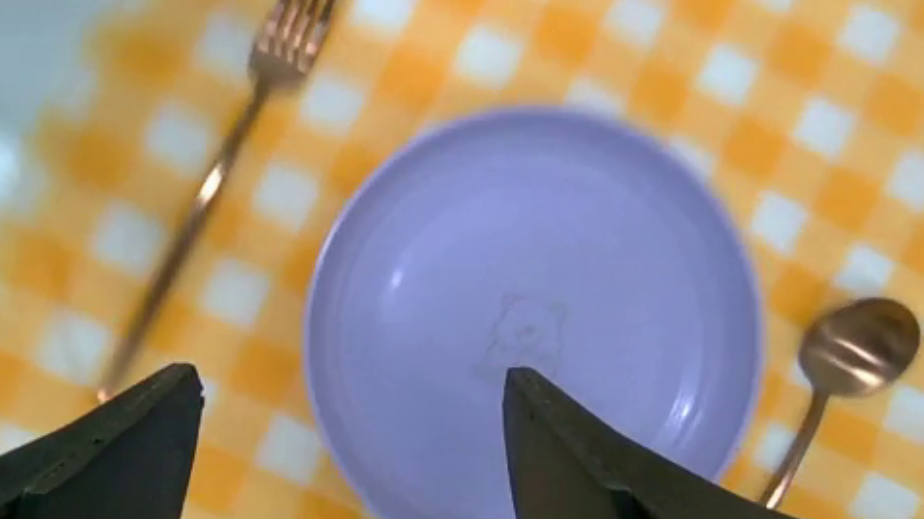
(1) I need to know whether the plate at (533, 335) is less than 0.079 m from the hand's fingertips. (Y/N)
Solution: N
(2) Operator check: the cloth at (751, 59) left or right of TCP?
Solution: It's right for the cloth at (751, 59).
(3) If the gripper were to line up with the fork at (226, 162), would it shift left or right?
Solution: Hmm, left.
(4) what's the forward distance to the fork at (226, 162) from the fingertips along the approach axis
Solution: Roughly 0.163 m.
